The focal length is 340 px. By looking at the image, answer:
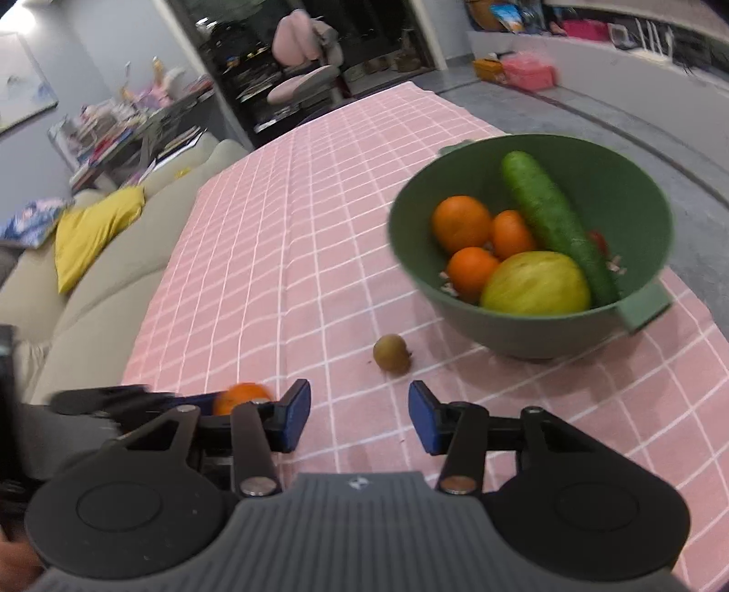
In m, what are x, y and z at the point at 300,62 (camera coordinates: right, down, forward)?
(-0.390, -1.593, 1.789)

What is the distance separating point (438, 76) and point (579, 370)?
2.76 m

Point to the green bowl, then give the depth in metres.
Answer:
[638, 191], 0.172 metres

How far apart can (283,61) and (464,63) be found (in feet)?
4.93

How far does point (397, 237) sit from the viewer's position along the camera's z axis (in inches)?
8.89

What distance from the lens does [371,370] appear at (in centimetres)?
25.5

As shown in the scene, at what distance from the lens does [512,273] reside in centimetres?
17.9

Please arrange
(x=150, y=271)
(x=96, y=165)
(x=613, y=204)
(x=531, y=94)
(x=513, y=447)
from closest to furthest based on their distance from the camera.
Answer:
(x=513, y=447) → (x=613, y=204) → (x=150, y=271) → (x=96, y=165) → (x=531, y=94)

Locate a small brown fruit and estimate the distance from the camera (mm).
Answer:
(391, 354), 235 mm

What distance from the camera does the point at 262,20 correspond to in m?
1.84

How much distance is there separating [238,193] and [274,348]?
47.6cm

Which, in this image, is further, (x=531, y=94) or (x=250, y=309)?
(x=531, y=94)

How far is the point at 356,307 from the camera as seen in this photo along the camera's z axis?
1.000 feet

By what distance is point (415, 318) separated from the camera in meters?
0.27

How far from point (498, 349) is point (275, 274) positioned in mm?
275

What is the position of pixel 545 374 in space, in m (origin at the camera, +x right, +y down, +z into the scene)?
(0.121, 0.044, 0.197)

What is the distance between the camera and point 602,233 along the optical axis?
0.23 metres

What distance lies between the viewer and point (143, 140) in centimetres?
137.6

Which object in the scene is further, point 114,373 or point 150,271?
point 150,271
